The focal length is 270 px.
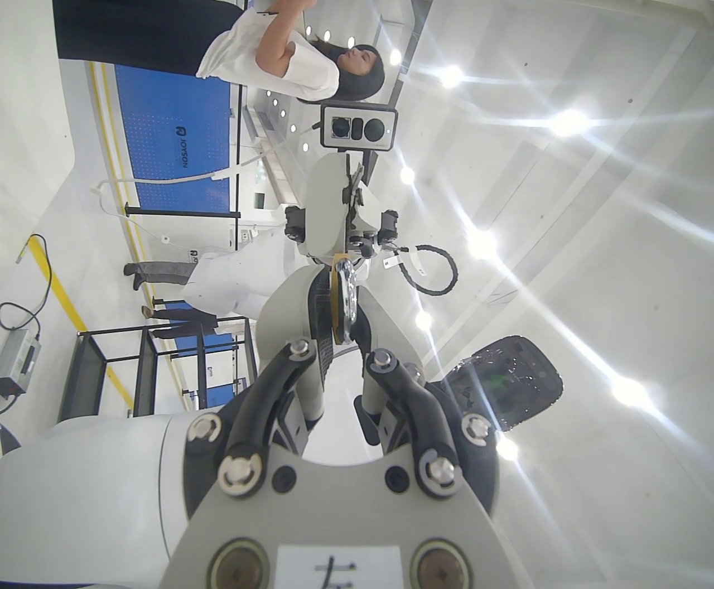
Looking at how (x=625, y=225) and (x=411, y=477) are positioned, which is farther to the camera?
(x=625, y=225)

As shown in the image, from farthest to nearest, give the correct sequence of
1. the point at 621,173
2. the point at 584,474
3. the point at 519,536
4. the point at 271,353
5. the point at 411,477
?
the point at 519,536
the point at 584,474
the point at 621,173
the point at 271,353
the point at 411,477

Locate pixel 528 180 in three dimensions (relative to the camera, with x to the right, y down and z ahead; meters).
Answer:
(1.874, -1.175, 2.670)

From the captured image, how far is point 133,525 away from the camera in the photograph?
26.1 cm

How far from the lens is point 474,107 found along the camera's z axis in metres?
2.95

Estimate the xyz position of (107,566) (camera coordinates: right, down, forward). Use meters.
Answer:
(-0.244, 0.278, 0.233)

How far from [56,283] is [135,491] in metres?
1.79

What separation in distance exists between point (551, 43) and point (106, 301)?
4509 millimetres

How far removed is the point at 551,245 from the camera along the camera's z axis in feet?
8.44

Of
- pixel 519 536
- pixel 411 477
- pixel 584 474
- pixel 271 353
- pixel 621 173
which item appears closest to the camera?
pixel 411 477

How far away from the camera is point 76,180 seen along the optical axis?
1.58 m

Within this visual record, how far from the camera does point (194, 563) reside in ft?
0.16

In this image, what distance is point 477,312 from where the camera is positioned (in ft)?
11.02

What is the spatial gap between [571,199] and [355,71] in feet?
7.71

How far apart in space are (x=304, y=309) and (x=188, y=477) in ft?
0.22

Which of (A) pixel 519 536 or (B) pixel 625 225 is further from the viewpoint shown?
(A) pixel 519 536

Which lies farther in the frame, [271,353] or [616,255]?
[616,255]

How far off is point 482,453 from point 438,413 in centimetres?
1.5

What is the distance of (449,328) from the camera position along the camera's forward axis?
3.76 m

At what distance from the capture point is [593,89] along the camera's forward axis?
2027 mm

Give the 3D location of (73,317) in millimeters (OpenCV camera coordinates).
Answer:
(-1681, 140, 1537)

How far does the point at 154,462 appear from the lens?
304 mm

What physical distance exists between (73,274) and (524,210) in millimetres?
3813
